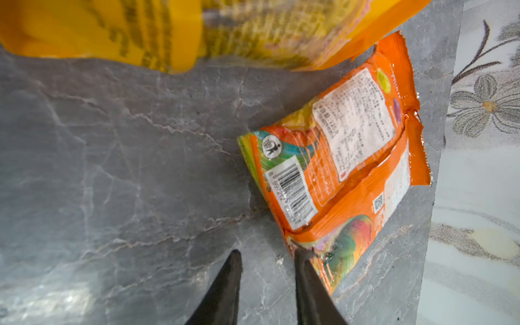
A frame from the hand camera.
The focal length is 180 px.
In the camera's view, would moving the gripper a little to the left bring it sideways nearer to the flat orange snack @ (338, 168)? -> no
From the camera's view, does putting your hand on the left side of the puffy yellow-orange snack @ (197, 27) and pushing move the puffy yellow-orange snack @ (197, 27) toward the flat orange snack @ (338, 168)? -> yes
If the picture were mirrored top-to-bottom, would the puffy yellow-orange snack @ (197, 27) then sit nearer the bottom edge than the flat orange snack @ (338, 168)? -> yes
